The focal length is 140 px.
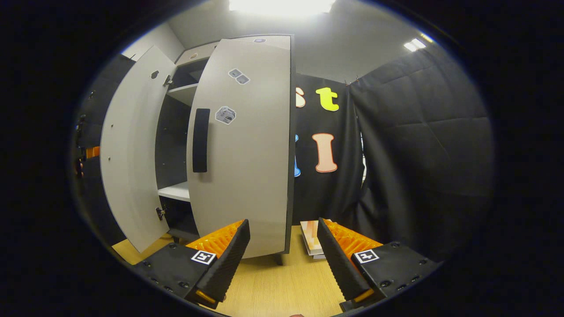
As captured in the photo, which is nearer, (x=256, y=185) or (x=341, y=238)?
(x=341, y=238)

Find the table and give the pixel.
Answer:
[287,286]

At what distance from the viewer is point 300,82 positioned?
1025 mm

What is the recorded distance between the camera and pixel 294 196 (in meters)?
0.924

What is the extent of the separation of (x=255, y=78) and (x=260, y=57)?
110mm

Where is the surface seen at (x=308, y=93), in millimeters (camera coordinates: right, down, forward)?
(214, -645, 1021)

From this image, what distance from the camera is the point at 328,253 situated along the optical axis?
0.096 m

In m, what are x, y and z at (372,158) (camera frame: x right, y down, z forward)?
(0.655, -0.026, 0.866)

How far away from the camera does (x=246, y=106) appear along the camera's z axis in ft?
1.129

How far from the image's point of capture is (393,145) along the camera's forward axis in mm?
661

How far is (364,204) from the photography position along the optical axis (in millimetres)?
913

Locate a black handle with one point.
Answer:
(200,140)

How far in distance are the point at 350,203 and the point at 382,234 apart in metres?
0.408

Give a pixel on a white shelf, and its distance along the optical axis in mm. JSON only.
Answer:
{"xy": [176, 190], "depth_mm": 439}

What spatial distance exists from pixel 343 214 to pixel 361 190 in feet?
0.879

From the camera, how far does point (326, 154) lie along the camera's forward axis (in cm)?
98.4

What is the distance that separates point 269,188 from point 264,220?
0.378ft

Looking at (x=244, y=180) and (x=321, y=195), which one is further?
(x=321, y=195)

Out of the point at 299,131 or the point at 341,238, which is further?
the point at 299,131

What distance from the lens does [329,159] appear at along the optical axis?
38.80 inches
